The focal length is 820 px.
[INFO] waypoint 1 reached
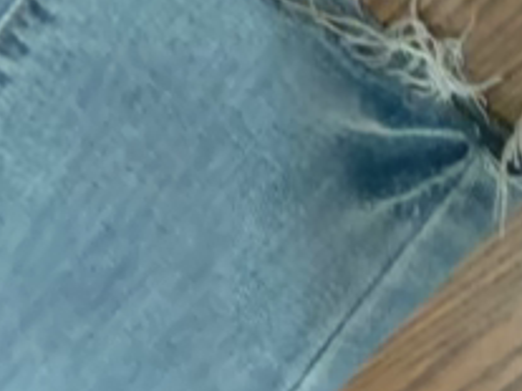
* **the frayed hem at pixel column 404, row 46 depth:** 7.4 inches
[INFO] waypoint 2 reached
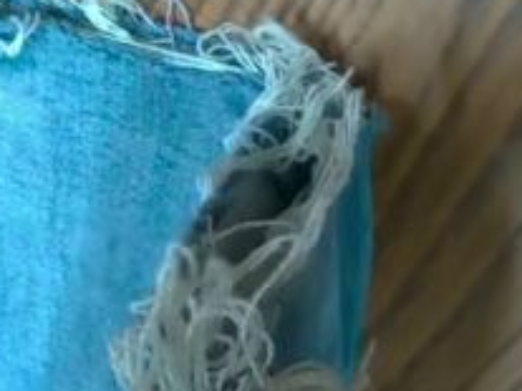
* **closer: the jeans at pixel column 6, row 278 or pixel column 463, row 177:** Pixel column 463, row 177
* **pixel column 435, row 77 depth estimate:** 5.9 inches
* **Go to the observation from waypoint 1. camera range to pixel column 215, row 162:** 8.5 inches
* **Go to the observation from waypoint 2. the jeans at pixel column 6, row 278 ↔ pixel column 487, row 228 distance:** 5.0 inches
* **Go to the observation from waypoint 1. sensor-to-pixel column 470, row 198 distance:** 7.9 inches
